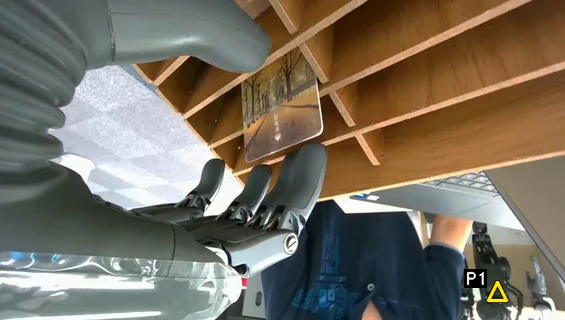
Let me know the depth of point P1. 155 centimeters or so.
